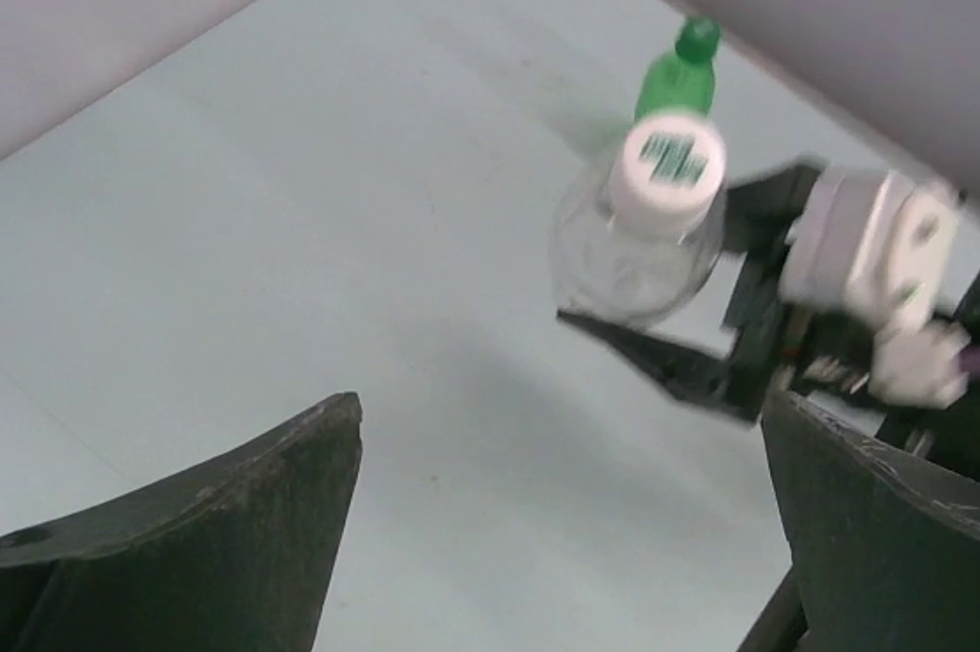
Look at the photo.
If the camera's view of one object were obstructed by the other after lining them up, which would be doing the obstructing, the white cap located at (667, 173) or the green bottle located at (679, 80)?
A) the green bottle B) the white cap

B)

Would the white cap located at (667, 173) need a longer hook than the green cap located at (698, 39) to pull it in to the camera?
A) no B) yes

A)

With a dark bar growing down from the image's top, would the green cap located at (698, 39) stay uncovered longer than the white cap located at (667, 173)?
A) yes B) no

B)

